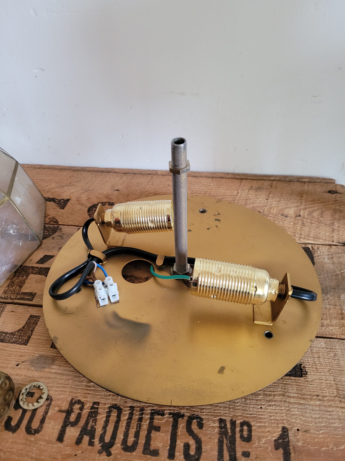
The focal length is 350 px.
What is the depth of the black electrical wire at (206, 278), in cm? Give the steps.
Opposite edges: (48, 288), (316, 295)
Real size ≈ 21.6 cm
Size in the image = sqrt((316 - 48)^2 + (295 - 288)^2) = 268 px
Distance from the camera = focal length * real size / size in the image = 350 * 21.6 / 268 = 28.2 cm
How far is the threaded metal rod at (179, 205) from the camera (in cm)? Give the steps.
Opposite edges: (179, 137), (179, 274)
Real size ≈ 10.1 cm
Size in the image = 274 - 137 = 137 px
Distance from the camera = focal length * real size / size in the image = 350 * 10.1 / 137 = 25.8 cm
